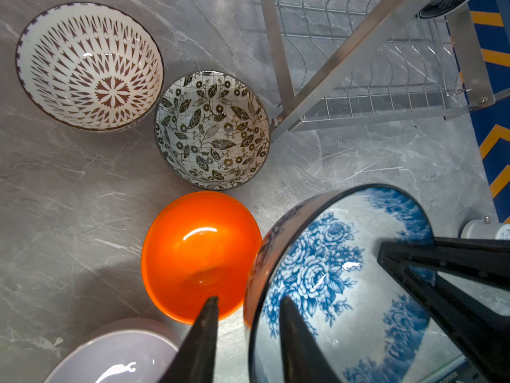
- Could you tell me how far to the left or right the white lattice-patterned bowl at pixel (89,66) is from the fingers?
- 167 mm to the left
- Of the orange bowl at pixel (197,253) and the leaf-patterned bowl at pixel (211,131), which is nearer to your fingertips?
- The orange bowl
- how far is the white lattice-patterned bowl at pixel (89,66) off the gripper line vertically in the hand cam
- 87 mm up
